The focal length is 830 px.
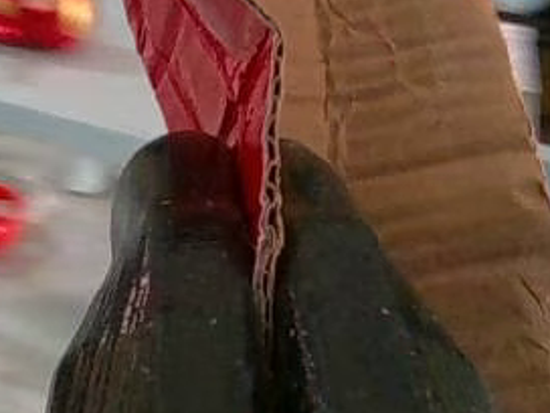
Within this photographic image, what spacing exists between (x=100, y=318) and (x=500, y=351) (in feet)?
0.208

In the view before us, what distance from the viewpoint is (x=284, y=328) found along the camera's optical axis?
2.59 inches

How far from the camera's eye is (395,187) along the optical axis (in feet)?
0.432

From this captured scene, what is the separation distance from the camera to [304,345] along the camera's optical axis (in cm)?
6.3

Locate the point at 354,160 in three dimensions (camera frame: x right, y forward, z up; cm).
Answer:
(1.3, 13.5, 0.8)

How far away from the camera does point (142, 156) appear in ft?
0.335

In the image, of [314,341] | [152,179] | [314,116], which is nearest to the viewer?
[314,341]

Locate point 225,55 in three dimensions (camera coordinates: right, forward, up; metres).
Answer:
(-0.007, 0.117, 0.022)

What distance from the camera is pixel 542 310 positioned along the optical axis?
11.6cm

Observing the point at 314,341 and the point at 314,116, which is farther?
the point at 314,116

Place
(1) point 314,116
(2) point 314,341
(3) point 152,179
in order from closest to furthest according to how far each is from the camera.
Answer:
(2) point 314,341
(3) point 152,179
(1) point 314,116

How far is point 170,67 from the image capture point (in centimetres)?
13.7

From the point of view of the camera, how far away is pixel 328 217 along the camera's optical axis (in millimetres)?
82

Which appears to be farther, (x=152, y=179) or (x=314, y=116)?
(x=314, y=116)

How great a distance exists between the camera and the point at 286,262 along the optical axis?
0.072 metres

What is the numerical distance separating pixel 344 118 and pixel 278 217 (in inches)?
2.53

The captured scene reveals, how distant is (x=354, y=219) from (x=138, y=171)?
0.086 ft

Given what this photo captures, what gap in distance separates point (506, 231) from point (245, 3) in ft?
0.166

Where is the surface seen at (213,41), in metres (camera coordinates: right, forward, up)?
(-0.009, 0.120, 0.024)

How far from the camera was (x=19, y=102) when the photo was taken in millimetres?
900

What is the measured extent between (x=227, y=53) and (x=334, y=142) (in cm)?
2.9

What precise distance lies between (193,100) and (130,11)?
0.026 meters
